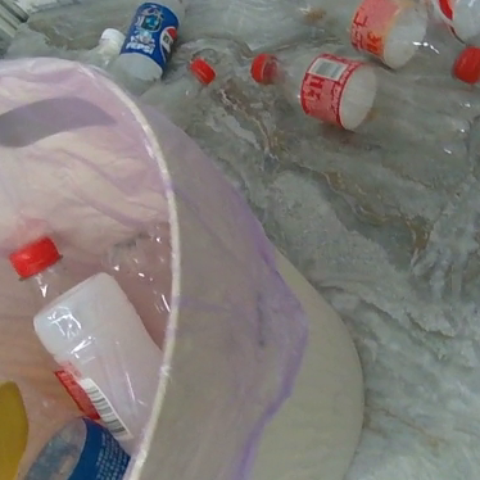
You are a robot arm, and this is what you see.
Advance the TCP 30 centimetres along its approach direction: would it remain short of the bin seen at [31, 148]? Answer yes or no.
no
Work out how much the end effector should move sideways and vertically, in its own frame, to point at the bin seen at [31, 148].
The gripper should go 5.6 inches left and 0.8 inches down.
